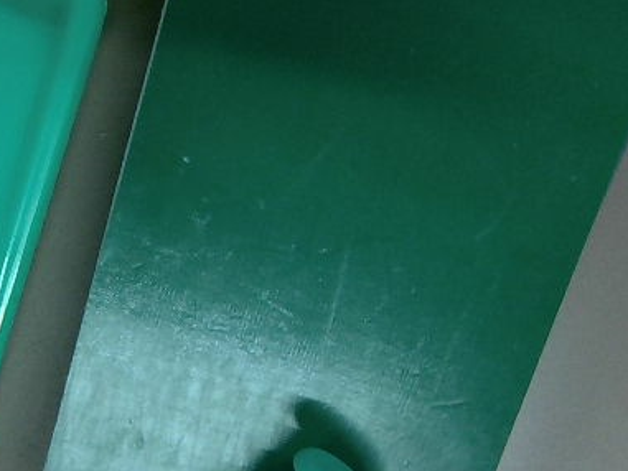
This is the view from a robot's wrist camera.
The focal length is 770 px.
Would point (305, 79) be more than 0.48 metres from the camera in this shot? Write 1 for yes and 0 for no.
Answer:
0
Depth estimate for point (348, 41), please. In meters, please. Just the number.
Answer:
0.239
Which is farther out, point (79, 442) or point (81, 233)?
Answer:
point (81, 233)
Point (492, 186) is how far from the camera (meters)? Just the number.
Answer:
0.248
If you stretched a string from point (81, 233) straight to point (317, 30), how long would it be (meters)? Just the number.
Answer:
0.135
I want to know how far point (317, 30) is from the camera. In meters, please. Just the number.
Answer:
0.238
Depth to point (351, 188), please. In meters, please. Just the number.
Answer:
0.246
